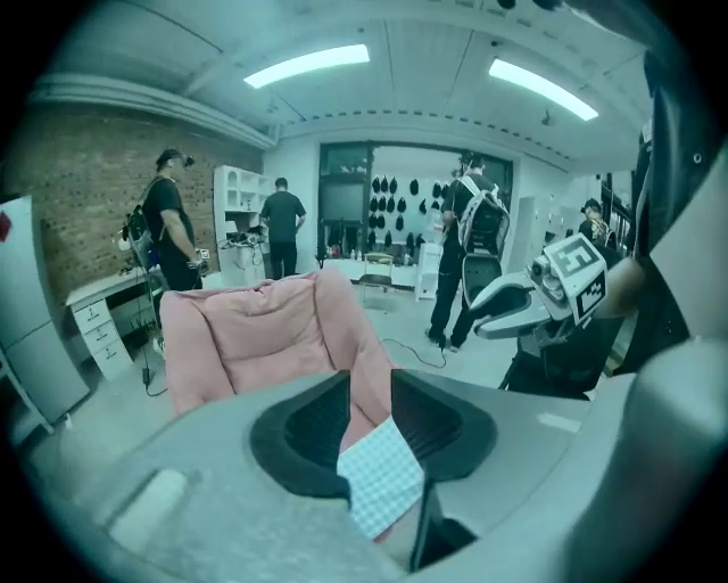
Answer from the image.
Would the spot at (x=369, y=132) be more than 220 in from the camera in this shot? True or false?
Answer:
False.
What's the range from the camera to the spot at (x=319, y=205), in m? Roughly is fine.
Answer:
Approx. 2.97 m.
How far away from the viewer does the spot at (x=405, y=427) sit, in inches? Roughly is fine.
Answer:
Approx. 3 in.
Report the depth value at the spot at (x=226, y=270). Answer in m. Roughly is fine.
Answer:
Approx. 2.19 m.
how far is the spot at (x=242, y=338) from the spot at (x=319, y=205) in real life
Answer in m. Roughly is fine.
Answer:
Approx. 3.07 m.
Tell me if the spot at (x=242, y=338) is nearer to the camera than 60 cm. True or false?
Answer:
True.
